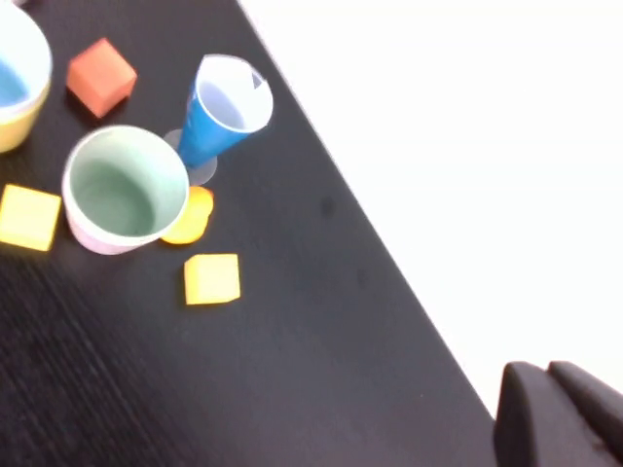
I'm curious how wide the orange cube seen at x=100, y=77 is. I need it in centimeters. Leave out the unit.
5.0
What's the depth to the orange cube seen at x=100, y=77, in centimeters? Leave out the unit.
48.3
